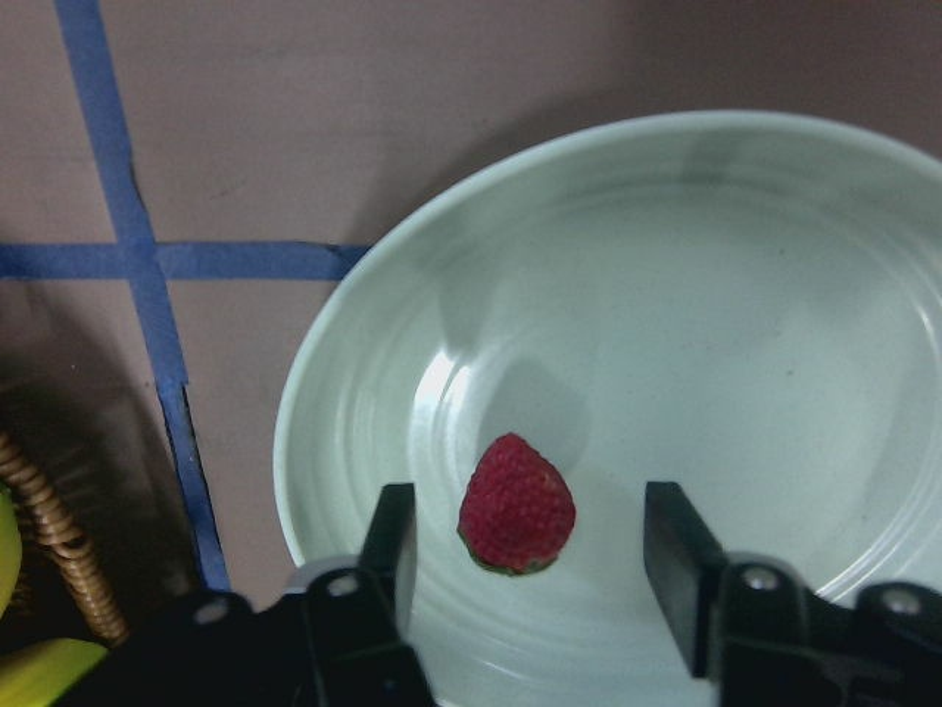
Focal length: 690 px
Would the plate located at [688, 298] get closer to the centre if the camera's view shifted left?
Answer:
no
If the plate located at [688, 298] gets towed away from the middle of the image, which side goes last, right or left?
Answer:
left
